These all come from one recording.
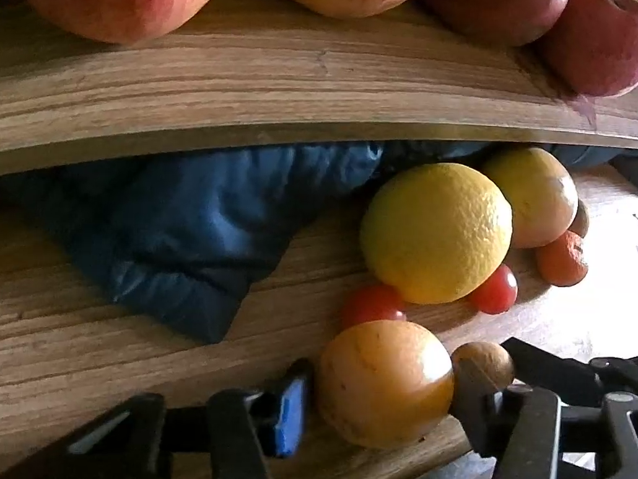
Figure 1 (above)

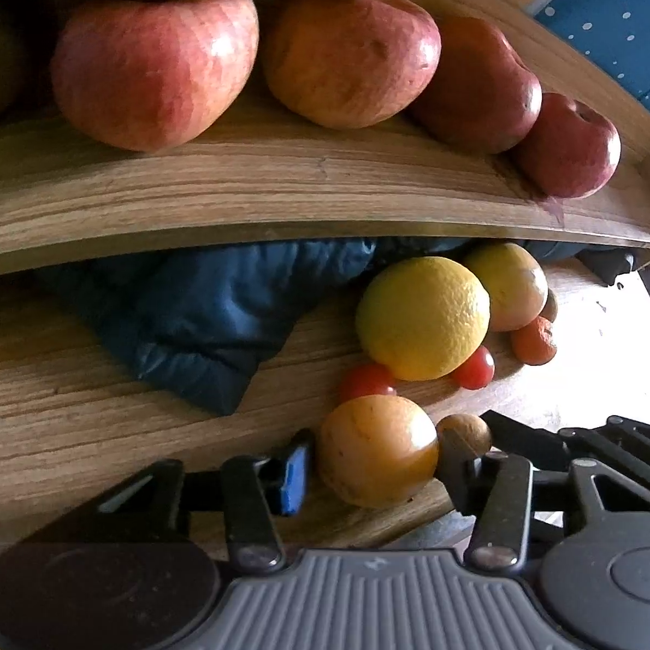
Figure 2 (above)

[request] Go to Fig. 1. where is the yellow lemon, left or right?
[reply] right
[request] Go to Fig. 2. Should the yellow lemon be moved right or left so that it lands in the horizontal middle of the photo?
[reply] left
